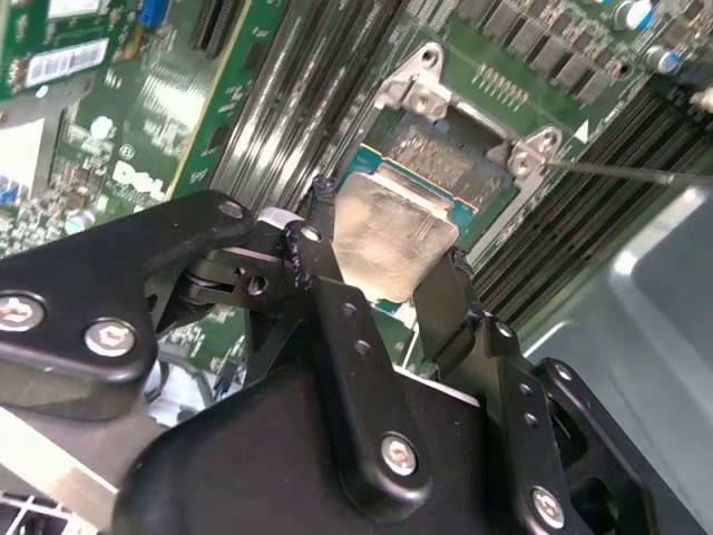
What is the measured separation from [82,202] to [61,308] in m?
0.145

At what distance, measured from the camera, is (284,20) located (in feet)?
0.475

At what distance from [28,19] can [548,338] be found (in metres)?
0.221

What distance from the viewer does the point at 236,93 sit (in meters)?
0.144

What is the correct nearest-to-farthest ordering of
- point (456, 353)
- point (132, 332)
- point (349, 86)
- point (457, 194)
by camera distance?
point (132, 332), point (456, 353), point (349, 86), point (457, 194)

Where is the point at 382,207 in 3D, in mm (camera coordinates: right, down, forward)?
(9, -18, 140)

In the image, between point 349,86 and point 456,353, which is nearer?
point 456,353

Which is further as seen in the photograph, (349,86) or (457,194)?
(457,194)

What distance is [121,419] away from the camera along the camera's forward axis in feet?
0.201

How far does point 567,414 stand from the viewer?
0.102m

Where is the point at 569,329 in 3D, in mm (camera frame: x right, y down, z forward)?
(100, 30, 204)

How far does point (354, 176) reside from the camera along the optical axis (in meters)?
0.135

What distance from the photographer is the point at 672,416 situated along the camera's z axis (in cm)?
14.8

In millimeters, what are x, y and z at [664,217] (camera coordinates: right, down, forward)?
(130, -20, 184)

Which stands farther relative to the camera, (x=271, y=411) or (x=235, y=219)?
(x=235, y=219)

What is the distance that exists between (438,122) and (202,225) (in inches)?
4.02

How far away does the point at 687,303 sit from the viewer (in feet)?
0.531

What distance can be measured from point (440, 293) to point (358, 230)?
3.4 cm

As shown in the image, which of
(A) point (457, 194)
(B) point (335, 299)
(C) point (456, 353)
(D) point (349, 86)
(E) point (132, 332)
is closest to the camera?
(E) point (132, 332)

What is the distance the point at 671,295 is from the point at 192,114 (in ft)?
0.640

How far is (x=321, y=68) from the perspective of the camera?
0.153m

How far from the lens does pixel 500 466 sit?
0.073 m

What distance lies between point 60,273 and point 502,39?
0.147m
